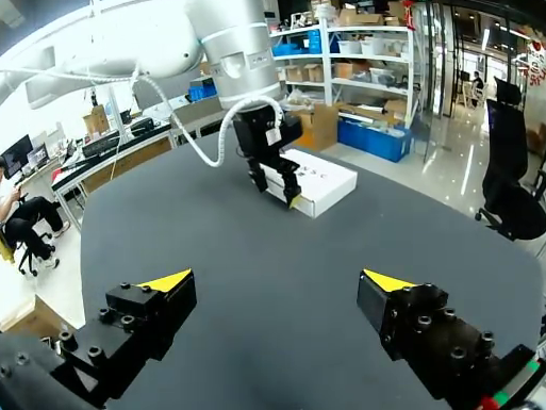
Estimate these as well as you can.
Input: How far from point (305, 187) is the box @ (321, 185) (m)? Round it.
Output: 0.03 metres
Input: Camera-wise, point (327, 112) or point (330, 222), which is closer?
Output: point (330, 222)
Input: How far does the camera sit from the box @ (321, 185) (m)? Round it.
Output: 0.43 metres
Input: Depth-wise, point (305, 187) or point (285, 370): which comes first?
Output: point (285, 370)
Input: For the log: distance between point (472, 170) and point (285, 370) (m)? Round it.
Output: 2.73 metres
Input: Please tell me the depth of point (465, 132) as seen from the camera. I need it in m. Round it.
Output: 2.61 metres
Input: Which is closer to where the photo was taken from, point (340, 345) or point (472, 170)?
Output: point (340, 345)
